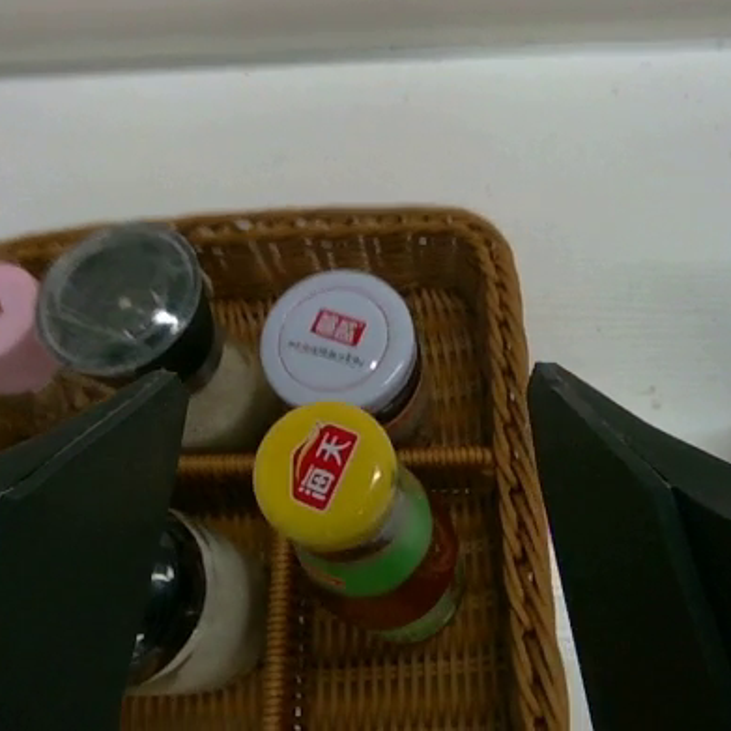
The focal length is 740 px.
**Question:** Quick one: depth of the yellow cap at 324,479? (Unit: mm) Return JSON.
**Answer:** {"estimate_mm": 166}

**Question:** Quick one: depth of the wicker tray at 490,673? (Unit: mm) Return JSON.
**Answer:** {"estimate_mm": 308}

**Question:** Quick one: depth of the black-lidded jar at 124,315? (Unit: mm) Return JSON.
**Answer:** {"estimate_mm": 261}

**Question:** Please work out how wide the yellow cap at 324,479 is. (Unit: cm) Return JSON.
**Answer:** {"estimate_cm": 3.3}

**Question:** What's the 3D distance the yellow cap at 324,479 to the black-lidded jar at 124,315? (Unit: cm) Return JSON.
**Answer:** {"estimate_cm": 12.8}

